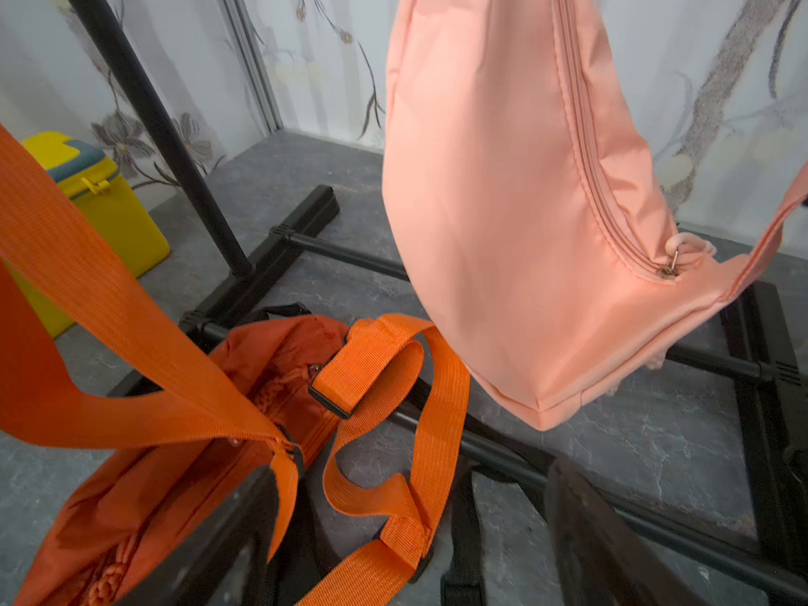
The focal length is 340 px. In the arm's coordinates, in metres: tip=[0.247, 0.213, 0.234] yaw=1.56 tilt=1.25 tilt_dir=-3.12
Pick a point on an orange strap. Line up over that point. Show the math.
Orange strap: at (374, 367)
Spot straight below the gripper: (435, 595)
Error right in the image ~ -0.036 m
Error up in the image ~ 0.121 m
Image right, in the arm's axes = (cos(yaw), sin(yaw)) = (cos(1.56), sin(1.56)) = (0.011, 1.000)
Image up, in the arm's axes = (-sin(yaw), cos(yaw)) = (-1.000, 0.011)
Move = error right * image right + error up * image up = -0.036 * (0.011, 1.000) + 0.121 * (-1.000, 0.011) = (-0.121, -0.035) m
Goal = tip + move = (0.247, 0.213) + (-0.121, -0.035) = (0.126, 0.178) m
Distance to move = sqrt((-0.121)**2 + (-0.035)**2) = 0.126 m
Lined up before moving (within 0.02 m)? 0.126 >= 0.02, so no
